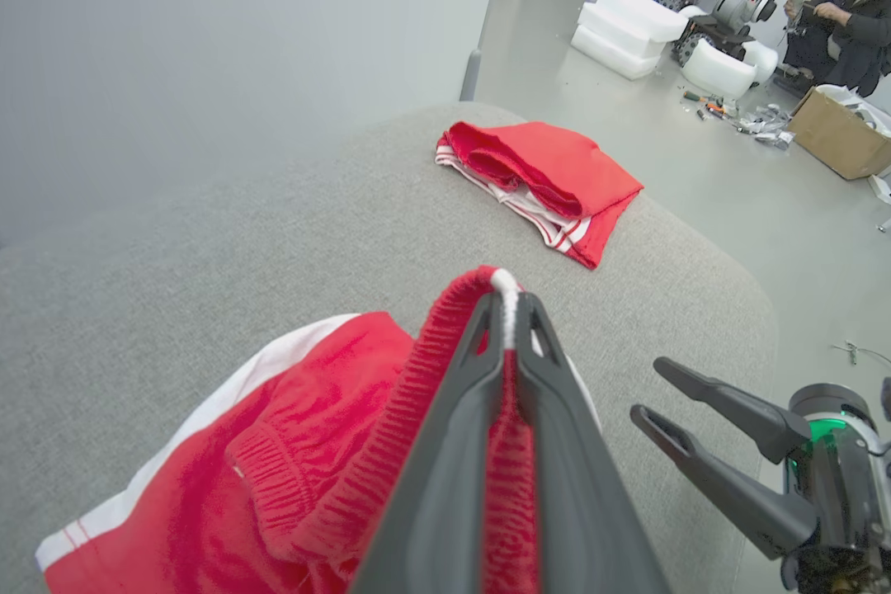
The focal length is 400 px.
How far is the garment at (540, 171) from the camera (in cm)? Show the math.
Physical span ≈ 16.2 cm
Edges: (483, 128), (614, 226)
Apparent span = √((614 − 483)² + (226 − 128)²) = 164 px
Depth = focal length × physical span ÷ apparent span = 400 × 16.2 ÷ 164 = 39.5 cm
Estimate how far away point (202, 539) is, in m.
0.159
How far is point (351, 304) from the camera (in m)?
0.267
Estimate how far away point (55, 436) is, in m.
0.175
